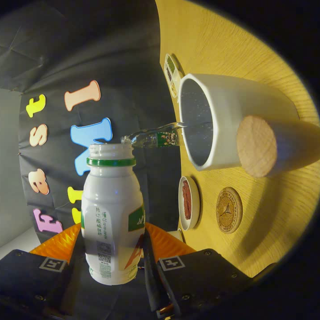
The distance from the surface at (x=158, y=135) to the surface at (x=145, y=78) is 623 mm.
Measured from the camera, the surface at (x=99, y=198) is 84 mm away.
Seen from the camera, the white plastic bottle at (x=113, y=209) lies at a depth of 84 mm.
